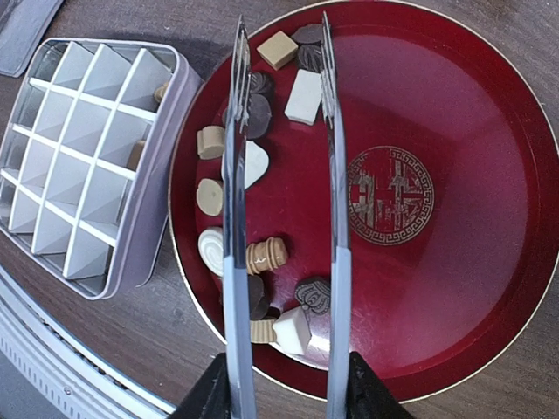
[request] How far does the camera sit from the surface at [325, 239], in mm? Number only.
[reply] 203
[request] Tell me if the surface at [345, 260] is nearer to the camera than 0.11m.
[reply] Yes.
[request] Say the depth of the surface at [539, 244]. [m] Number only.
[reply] 0.176
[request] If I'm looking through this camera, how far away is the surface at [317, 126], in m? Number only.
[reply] 0.206
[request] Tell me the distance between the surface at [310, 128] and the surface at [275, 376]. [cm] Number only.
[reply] 17.6
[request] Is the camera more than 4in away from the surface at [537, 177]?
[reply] Yes.
